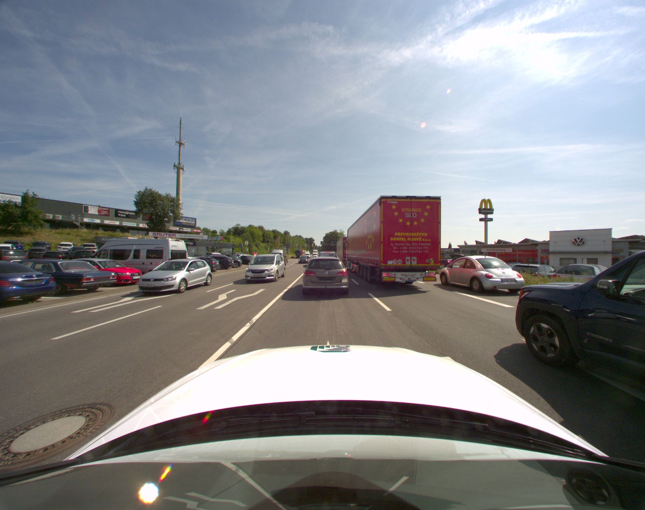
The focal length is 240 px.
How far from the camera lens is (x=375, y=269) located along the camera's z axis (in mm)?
11575

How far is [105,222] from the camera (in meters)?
63.0

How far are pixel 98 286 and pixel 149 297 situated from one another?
3.33 m

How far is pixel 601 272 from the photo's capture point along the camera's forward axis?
9.10ft

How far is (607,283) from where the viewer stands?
2.56m

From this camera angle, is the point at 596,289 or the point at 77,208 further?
the point at 77,208

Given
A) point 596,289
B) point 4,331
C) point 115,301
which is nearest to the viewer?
point 596,289

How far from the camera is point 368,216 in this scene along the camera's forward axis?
12697mm

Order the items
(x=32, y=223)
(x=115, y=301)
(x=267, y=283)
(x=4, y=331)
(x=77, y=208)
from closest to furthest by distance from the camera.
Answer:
(x=4, y=331) → (x=115, y=301) → (x=267, y=283) → (x=32, y=223) → (x=77, y=208)

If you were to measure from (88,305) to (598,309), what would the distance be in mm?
12157

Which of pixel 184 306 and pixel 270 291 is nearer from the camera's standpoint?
pixel 184 306

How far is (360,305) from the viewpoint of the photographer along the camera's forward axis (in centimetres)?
721

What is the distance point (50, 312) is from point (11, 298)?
1.93 meters

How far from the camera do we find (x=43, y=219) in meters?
47.4

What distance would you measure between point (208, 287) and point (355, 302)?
811 cm

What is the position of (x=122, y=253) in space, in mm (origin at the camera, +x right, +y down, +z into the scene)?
(-12753, 10, 15028)

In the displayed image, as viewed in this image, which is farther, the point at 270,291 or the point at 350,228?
the point at 350,228

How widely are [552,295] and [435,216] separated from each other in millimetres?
7503

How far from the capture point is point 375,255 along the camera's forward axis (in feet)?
36.3

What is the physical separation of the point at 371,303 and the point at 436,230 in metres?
4.96

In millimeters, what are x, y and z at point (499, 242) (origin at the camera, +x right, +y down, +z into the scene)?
(27463, -1702, 38539)

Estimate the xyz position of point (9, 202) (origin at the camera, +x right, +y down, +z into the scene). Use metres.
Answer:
(-59.17, -9.48, 45.00)

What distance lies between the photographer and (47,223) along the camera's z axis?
5614 centimetres
